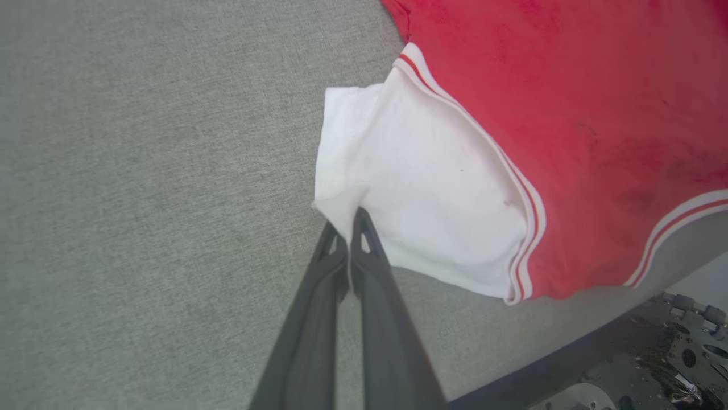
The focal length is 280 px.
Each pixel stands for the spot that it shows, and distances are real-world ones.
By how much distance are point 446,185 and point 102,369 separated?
19.3 cm

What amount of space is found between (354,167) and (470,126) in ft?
0.220

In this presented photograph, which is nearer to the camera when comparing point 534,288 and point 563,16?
point 534,288

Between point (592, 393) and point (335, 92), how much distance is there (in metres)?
0.511

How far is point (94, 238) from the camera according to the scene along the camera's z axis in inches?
5.33

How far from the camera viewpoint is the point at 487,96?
0.164m

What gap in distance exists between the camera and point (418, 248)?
0.146m

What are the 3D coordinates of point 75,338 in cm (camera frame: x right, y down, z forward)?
(-14.1, 7.0, 12.6)

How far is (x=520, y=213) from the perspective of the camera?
14.4 centimetres

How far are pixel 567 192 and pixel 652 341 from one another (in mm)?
460

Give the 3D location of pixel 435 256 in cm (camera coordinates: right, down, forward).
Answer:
(3.7, 3.2, 14.8)

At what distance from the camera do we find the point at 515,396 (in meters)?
0.363

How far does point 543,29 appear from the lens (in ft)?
0.600

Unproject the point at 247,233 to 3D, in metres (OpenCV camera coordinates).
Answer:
(-0.061, 0.020, 0.144)

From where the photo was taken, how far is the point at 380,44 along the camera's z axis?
0.173 m

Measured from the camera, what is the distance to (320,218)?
149mm

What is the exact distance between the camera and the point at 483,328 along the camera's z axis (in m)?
0.158

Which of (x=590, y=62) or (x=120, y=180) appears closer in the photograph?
(x=120, y=180)

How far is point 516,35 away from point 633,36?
99 mm

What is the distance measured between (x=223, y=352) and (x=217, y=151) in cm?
10.3

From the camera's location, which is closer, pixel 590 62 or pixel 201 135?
pixel 201 135
